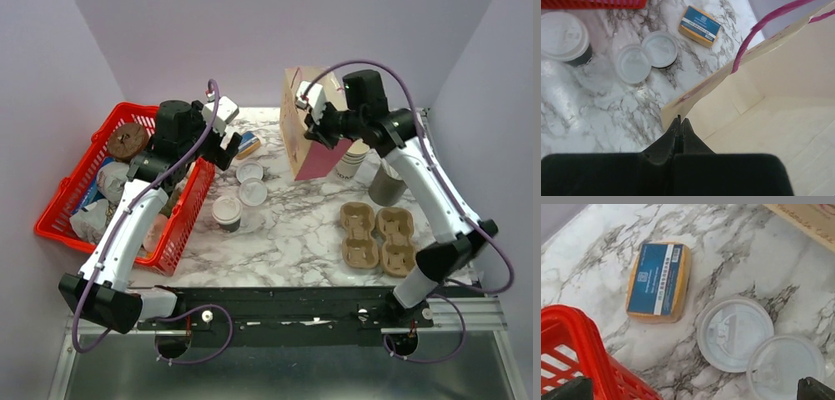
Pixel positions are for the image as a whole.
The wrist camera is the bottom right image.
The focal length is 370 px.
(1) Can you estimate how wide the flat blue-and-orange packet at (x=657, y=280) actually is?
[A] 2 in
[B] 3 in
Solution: B
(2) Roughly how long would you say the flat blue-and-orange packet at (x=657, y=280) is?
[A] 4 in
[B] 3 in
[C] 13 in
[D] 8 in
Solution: A
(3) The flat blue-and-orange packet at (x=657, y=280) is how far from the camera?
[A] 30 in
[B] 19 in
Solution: B
